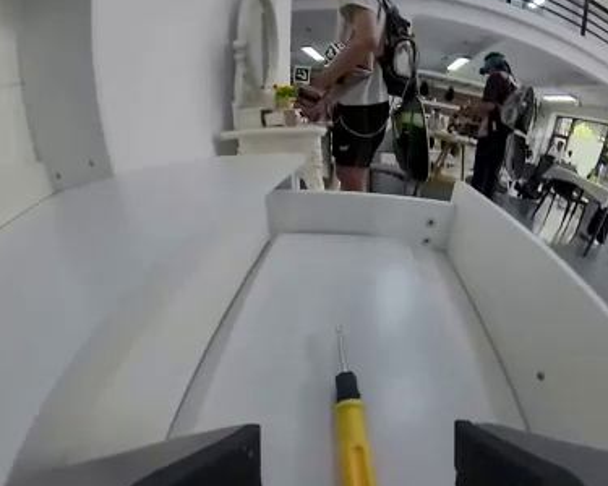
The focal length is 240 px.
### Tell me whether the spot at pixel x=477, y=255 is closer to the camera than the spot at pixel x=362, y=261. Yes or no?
yes

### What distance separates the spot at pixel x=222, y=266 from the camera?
Looking through the camera, the spot at pixel x=222, y=266 is about 25.1 cm away.

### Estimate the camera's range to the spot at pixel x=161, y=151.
The range from the camera to the spot at pixel x=161, y=151 is 81.8 cm.

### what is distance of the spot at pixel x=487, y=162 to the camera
The spot at pixel x=487, y=162 appears at a camera distance of 200.5 cm.

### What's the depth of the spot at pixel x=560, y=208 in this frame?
The z-distance from the camera to the spot at pixel x=560, y=208 is 228.7 cm.

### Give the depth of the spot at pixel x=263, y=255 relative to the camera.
Seen from the camera, the spot at pixel x=263, y=255 lies at a depth of 35.1 cm.

